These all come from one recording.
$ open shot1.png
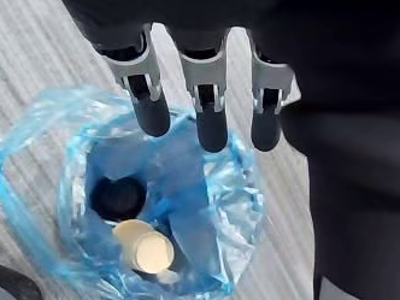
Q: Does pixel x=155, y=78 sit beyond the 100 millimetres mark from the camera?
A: Yes
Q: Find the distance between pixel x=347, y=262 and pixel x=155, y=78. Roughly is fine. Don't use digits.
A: One hundred seventeen millimetres
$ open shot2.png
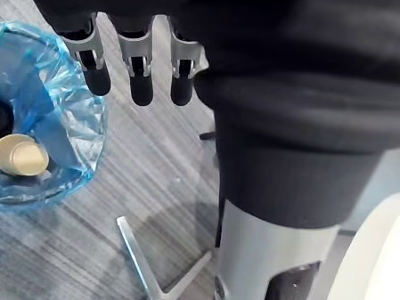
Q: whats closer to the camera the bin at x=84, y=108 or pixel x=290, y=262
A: Pixel x=290, y=262
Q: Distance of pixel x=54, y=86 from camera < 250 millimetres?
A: No
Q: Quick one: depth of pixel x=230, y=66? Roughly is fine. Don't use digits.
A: Sixty-four millimetres
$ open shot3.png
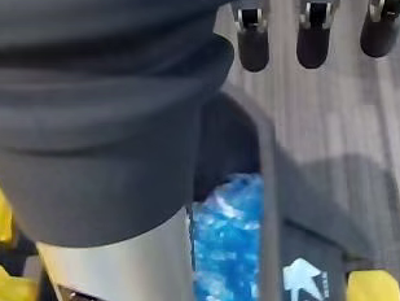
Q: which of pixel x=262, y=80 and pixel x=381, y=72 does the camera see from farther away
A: Pixel x=262, y=80
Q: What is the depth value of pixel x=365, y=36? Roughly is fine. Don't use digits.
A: One hundred sixty-three millimetres
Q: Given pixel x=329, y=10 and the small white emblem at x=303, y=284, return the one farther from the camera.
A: The small white emblem at x=303, y=284
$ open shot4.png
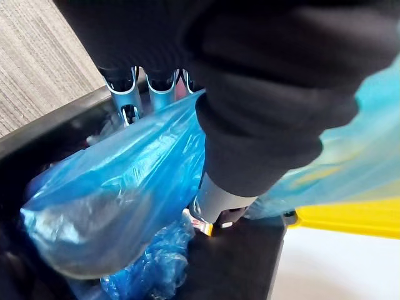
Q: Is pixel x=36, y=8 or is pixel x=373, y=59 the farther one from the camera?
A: Pixel x=36, y=8
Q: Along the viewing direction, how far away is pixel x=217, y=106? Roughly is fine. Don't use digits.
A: Eighty-one millimetres
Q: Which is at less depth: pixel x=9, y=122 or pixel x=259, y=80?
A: Pixel x=259, y=80
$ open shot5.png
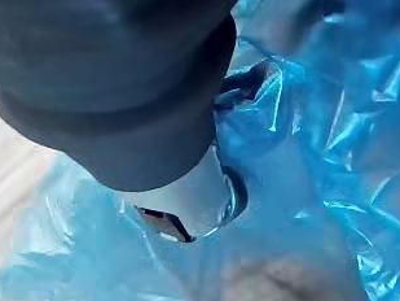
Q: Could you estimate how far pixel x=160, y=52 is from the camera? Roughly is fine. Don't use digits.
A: Eighty-one millimetres
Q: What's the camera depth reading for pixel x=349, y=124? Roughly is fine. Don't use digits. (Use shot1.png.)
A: Fifty-nine millimetres
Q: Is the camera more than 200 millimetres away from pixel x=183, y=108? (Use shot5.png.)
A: No
